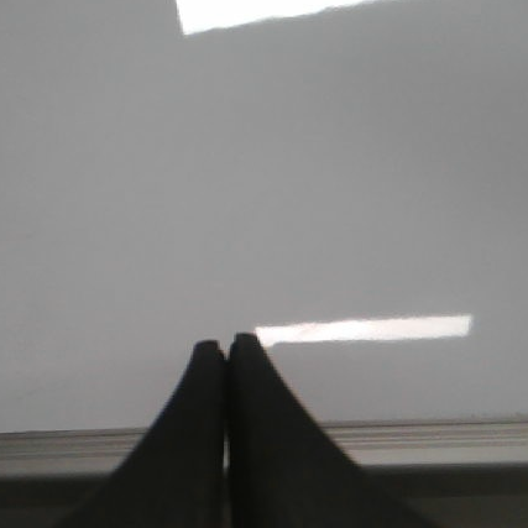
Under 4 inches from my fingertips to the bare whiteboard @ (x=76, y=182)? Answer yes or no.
No
